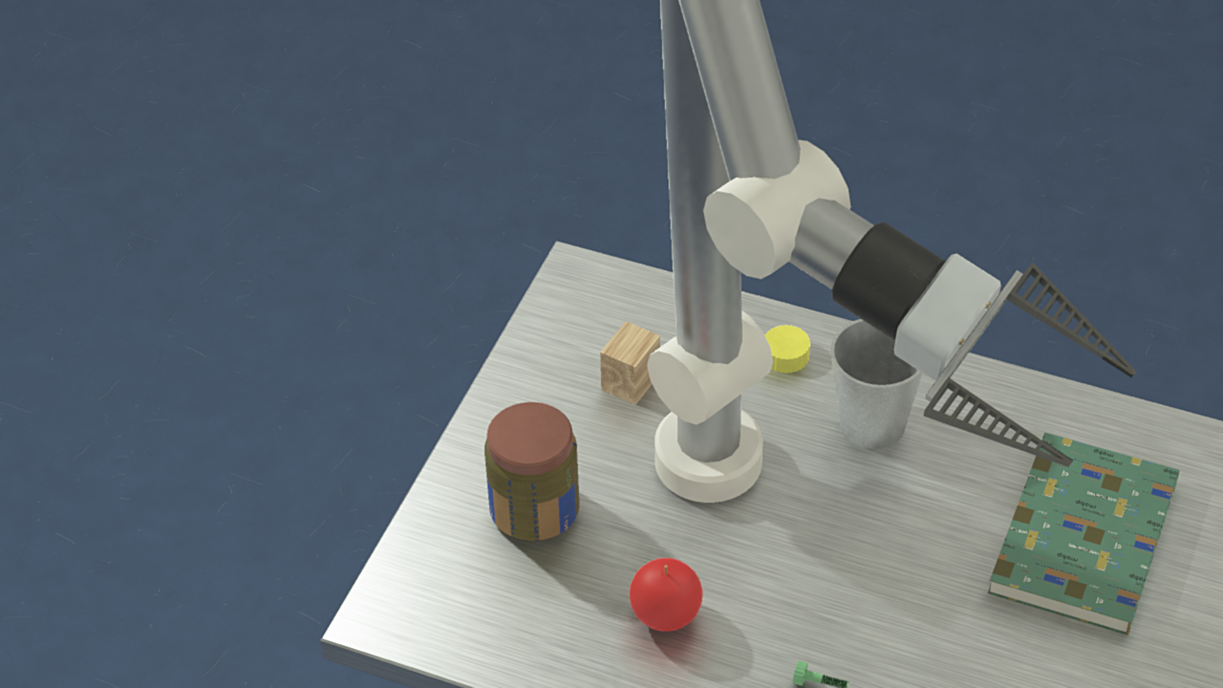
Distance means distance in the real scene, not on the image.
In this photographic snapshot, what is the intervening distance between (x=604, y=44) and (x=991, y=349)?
2.876 feet

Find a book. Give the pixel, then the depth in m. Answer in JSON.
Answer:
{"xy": [1084, 534], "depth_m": 2.090}

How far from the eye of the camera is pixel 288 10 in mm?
3996

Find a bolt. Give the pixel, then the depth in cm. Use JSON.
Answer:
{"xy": [815, 677], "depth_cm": 200.1}

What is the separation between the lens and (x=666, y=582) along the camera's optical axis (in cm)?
201.6

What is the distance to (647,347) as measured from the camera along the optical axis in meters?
2.206

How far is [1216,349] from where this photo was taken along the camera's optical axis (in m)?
3.440

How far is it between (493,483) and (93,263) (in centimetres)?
167.6

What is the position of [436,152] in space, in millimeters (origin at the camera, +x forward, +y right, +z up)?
(3752, -271, 296)

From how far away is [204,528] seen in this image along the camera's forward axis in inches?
127.96

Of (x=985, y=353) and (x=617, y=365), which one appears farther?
(x=985, y=353)

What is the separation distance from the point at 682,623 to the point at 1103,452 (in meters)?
0.420

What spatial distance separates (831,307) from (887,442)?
52.72 inches

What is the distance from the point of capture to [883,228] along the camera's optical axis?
68.51 inches

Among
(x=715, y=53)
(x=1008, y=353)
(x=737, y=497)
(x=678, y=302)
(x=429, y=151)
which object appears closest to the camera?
(x=715, y=53)

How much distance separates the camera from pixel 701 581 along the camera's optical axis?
82.14 inches

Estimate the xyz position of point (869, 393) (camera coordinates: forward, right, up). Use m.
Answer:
(2.115, 0.225, -0.043)

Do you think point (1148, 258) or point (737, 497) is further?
point (1148, 258)

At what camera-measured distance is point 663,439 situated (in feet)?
7.058
